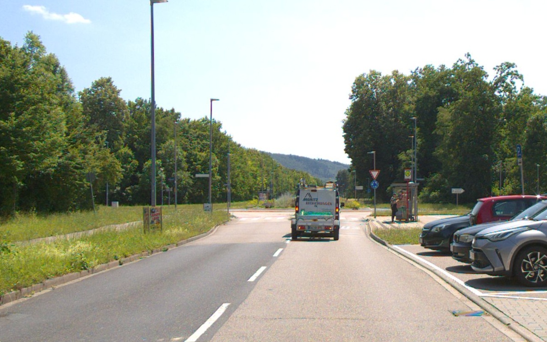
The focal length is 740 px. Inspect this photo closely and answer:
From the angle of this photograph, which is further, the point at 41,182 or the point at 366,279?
the point at 41,182

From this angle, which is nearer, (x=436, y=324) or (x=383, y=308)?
(x=436, y=324)

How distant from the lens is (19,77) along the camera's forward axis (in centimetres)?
4047

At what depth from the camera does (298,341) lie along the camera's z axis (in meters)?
8.04

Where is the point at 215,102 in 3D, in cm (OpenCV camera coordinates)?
(-427, -486, 5591)

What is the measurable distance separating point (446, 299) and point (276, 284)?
11.3ft

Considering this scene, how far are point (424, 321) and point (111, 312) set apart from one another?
4410mm

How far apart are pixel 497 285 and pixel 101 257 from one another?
9.70 m

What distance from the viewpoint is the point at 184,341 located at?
26.7ft

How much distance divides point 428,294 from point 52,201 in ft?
142

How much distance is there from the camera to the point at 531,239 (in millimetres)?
12064

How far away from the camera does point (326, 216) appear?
28.6m

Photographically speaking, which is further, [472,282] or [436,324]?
[472,282]

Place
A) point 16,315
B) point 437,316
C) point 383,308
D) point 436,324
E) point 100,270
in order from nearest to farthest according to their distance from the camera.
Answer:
1. point 436,324
2. point 437,316
3. point 383,308
4. point 16,315
5. point 100,270

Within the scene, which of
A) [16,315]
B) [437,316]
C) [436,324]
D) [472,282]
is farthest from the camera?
[472,282]

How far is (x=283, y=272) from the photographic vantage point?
626 inches

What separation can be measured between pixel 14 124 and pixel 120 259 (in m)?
22.4

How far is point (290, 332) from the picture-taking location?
850cm

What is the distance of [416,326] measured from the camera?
8.95 metres

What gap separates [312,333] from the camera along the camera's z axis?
27.8ft

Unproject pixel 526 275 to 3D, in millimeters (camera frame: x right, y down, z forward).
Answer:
(4259, 1675, 12099)

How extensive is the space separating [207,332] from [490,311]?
4043mm

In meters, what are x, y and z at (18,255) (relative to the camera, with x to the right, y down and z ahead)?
(-5.19, 1.65, 15.61)
